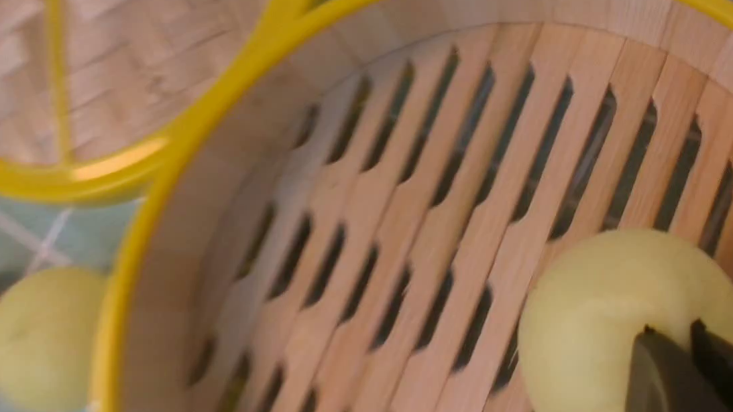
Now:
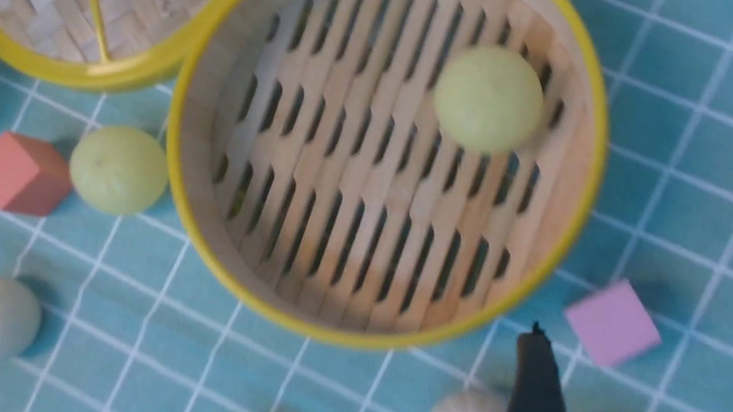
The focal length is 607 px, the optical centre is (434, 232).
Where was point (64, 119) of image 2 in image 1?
[7, 243]
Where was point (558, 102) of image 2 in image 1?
out of view
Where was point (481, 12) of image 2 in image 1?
[647, 104]
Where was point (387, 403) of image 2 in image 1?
out of view
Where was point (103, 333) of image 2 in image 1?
out of view
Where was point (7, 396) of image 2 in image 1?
out of view
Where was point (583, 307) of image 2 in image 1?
out of view
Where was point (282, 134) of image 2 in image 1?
[305, 303]
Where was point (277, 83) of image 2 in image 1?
[305, 215]
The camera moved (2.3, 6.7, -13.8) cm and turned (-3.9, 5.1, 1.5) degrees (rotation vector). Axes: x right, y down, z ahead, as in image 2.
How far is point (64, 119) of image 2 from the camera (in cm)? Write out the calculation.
Match in image 1: (7, 243)
Lens distortion: small
Corrected for the turn = (7, 243) rotated by (3.9, -5.1, -1.5) degrees = (-80, 214)
Disparity in x = -80 − 64 = -144 px
Pixels from centre = -80 − 434 = -514 px
Depth = (focal length × move right − pixels from centre × move ahead) / disparity = (607 × 2.3 − (-514) × (-13.8)) / (-144) = (1396.1 − 7093.2) / (-144) = -5697.1 / (-144) = 39.6 cm
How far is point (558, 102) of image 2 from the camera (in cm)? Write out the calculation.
Match in image 1: out of view, so can't triangulate
Depth ≈ 32.5 cm
